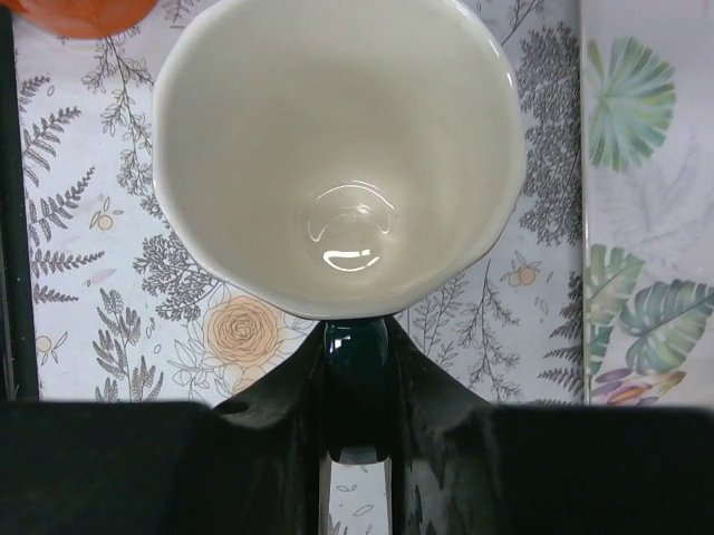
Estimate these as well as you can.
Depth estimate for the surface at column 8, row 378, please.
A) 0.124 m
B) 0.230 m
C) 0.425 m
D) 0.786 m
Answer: B) 0.230 m
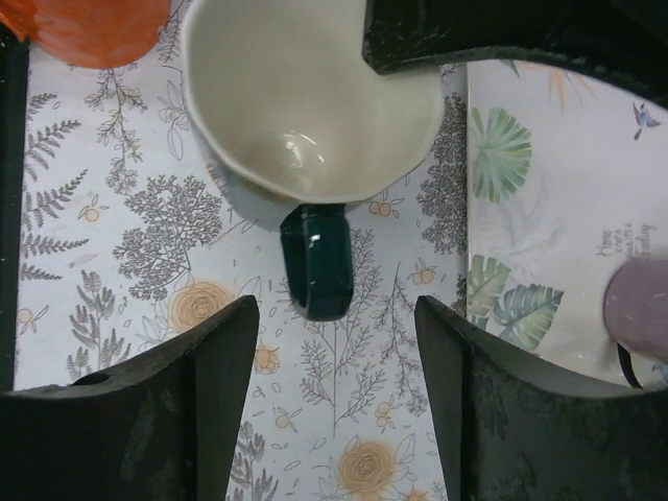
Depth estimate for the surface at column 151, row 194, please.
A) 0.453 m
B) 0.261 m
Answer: B) 0.261 m
